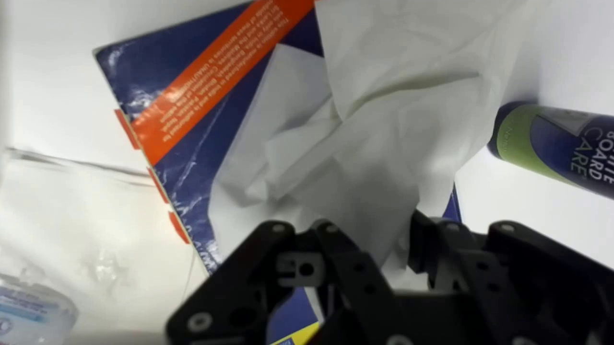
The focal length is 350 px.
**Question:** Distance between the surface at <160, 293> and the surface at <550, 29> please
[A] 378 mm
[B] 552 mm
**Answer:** [A]

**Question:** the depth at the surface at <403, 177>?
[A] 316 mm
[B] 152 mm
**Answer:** [B]

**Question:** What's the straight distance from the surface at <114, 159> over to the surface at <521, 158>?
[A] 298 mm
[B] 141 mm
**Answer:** [A]

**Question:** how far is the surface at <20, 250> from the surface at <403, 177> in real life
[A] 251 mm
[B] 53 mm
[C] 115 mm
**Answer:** [A]

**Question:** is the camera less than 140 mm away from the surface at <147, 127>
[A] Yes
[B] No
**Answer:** [B]

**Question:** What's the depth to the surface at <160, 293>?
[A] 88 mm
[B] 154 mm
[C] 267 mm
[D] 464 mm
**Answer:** [C]

